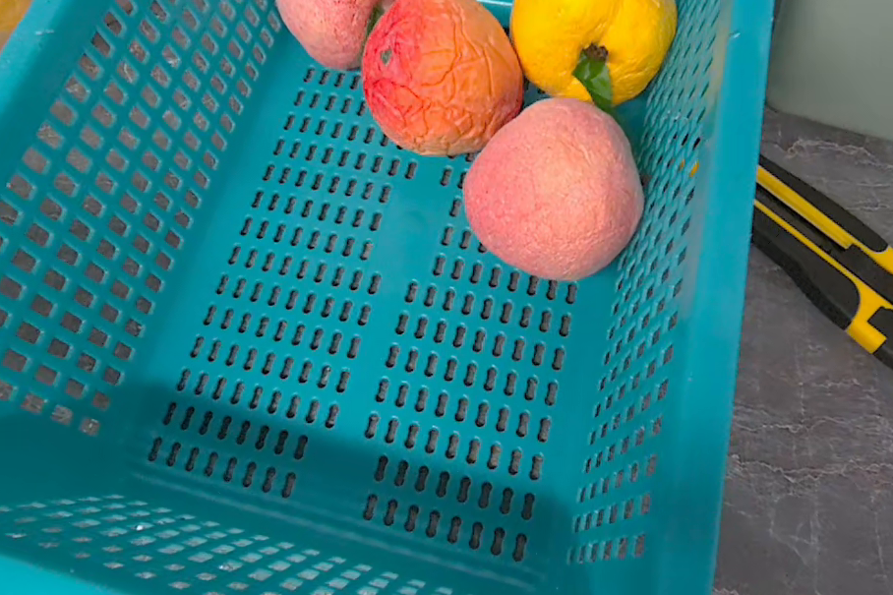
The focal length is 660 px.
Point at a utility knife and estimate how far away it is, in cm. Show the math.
Position in the image: (855, 278)
Edges: (813, 304), (876, 232)
Size in pixels = √((876 − 813)² + (304 − 232)²) = 96 px
Actual size ≈ 4.1 cm
Depth = focal length × actual size / size in pixels = 660 × 4.1 / 96 = 28.2 cm
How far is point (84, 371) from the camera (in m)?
0.271
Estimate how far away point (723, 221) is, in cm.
19.7
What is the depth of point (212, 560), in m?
0.214
